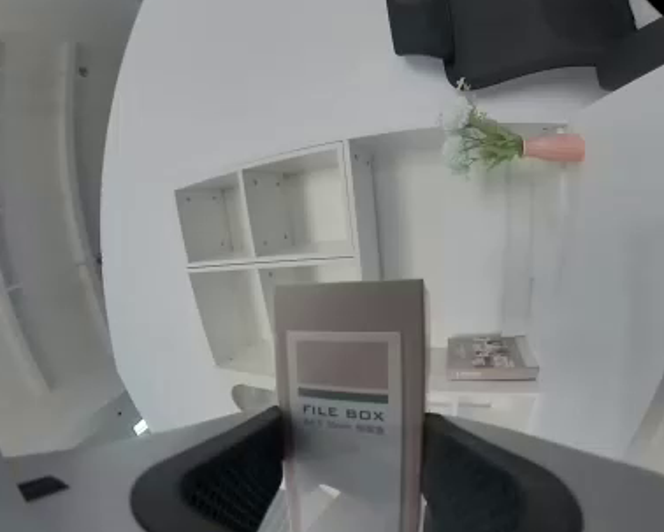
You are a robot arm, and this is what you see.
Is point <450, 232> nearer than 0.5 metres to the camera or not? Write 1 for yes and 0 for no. 0
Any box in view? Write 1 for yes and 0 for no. 1
